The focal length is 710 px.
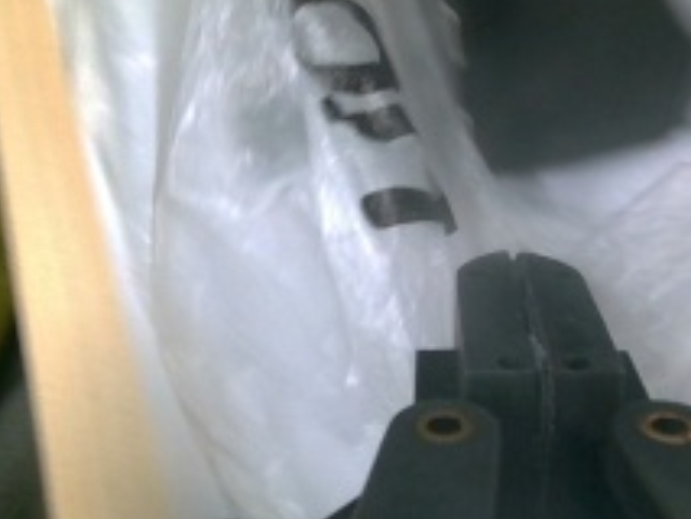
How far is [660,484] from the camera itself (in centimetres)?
6.2

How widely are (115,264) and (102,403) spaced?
0.03m

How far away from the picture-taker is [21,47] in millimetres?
190

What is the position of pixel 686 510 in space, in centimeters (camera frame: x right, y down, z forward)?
(3.0, 2.2, 5.8)

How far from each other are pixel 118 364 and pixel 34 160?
59 millimetres

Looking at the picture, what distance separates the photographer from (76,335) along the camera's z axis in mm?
153

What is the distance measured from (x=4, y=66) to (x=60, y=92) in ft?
0.07

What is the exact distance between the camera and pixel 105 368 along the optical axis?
14.9 cm

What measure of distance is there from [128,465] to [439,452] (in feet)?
0.27

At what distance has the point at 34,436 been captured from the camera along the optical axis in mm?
220

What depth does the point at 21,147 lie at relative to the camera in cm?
17.8

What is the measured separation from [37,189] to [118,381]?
0.05 metres

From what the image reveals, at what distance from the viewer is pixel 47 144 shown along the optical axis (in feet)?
0.58

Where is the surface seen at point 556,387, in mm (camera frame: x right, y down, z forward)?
(25, 15, 80)

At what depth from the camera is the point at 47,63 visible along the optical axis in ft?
0.61

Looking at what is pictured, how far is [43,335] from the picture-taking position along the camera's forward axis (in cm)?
15.5

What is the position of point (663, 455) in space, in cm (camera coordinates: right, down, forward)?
(3.1, 2.0, 6.6)
